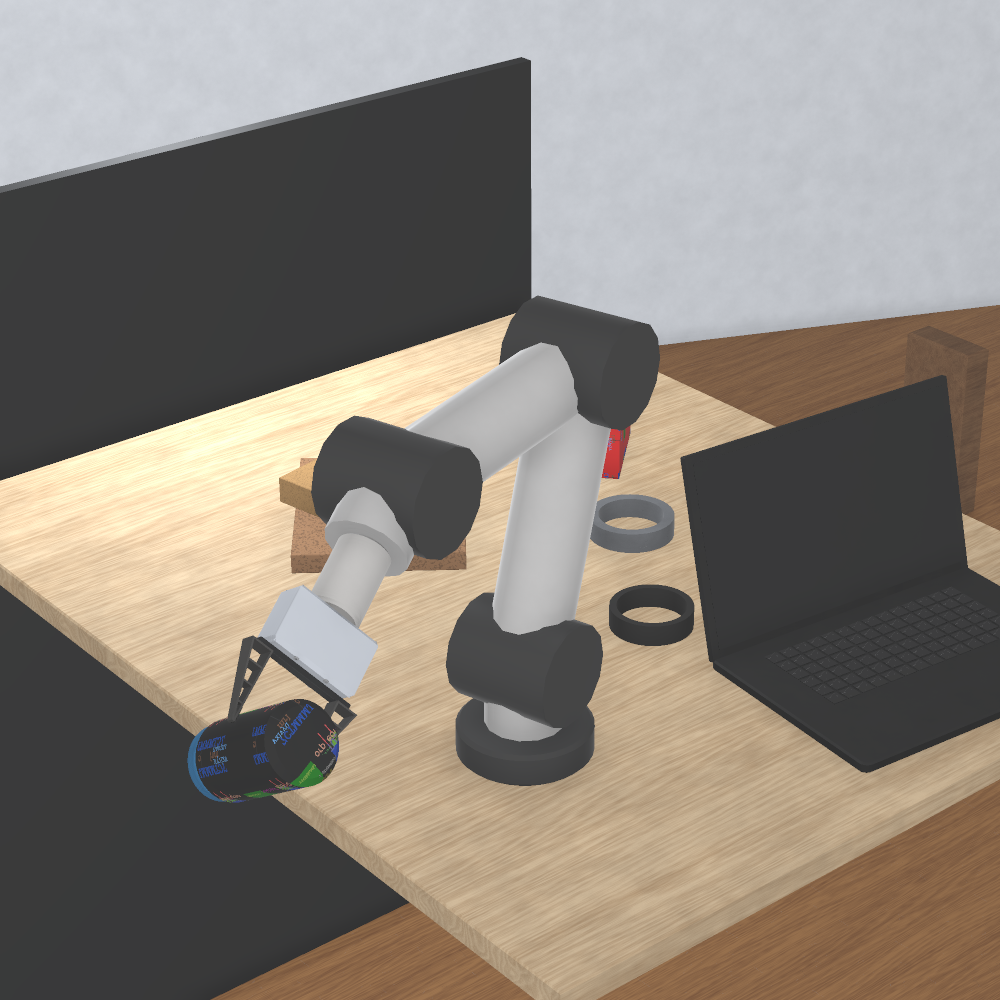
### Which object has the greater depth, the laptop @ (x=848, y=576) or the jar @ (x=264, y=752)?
laptop

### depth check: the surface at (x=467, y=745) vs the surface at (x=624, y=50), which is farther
surface at (x=624, y=50)

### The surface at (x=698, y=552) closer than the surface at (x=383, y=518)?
no

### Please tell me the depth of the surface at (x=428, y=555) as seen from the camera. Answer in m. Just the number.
2.10

